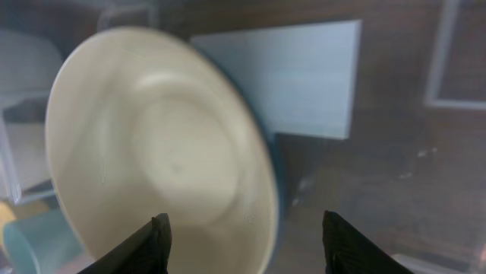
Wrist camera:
<question>How far to go forward till I'm level with the white bowl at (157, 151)?</question>
<answer>Around 5.0 inches to go.</answer>
<question>If the jaws kept going straight ahead, would they pass within 2 inches of the white bowl?</question>
<answer>No.</answer>
